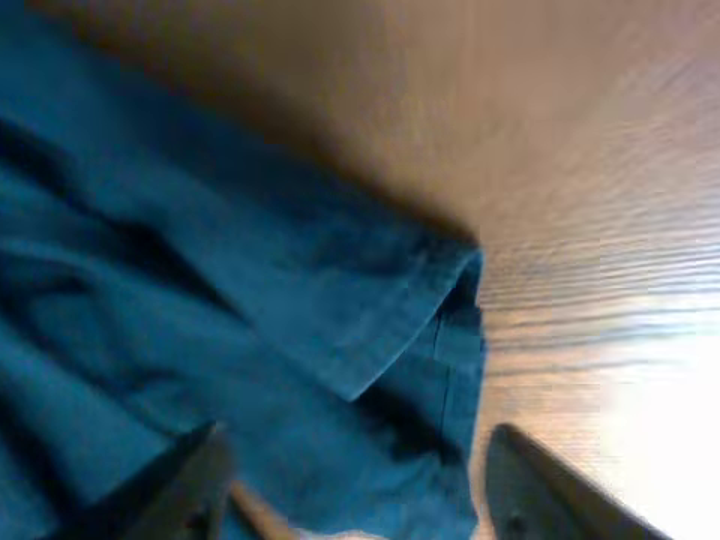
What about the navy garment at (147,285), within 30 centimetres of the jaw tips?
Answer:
Yes.
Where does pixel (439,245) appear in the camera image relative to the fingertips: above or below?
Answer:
Above.
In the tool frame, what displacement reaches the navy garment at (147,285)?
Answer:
9.0 centimetres left, then 2.2 centimetres down, then 11.4 centimetres forward.
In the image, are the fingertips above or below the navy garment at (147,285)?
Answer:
Below.
